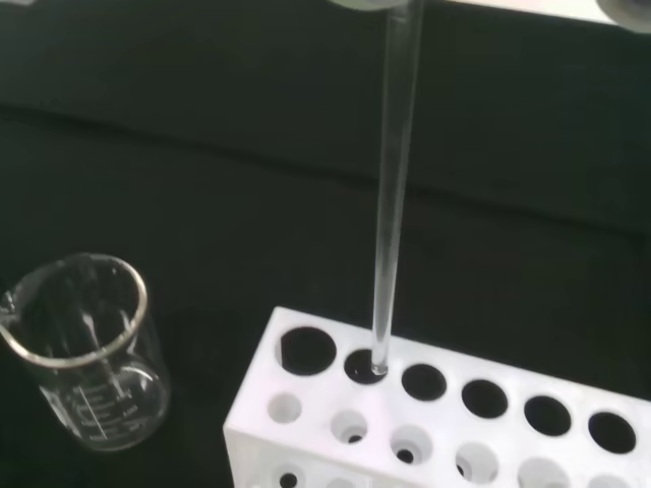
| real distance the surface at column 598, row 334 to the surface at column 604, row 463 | 16.9 centimeters |
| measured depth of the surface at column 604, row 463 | 27.5 centimeters |
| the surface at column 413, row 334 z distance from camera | 42.2 centimeters |
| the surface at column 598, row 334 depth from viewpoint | 42.8 centimeters |
